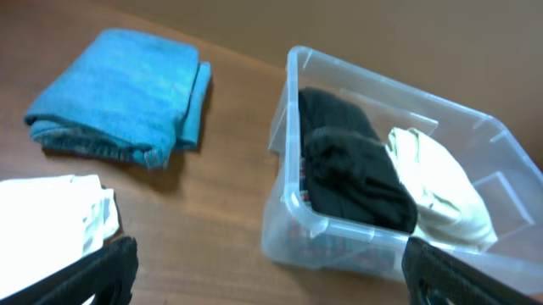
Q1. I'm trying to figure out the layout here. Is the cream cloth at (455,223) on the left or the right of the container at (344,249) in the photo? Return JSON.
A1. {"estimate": "right"}

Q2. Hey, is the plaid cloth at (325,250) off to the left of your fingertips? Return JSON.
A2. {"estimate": false}

